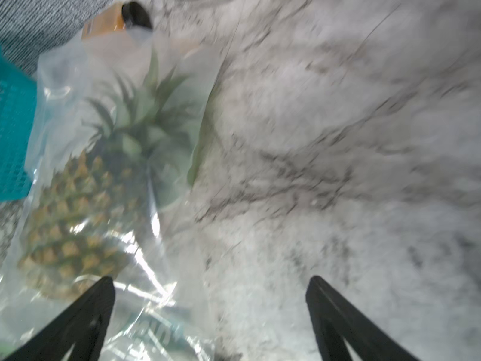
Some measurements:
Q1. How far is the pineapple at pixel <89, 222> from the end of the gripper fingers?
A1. 12.9 centimeters

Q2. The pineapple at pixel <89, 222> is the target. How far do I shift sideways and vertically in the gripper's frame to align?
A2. 10.5 centimeters to the left; 2.2 centimeters down

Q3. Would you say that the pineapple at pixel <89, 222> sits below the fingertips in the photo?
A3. no

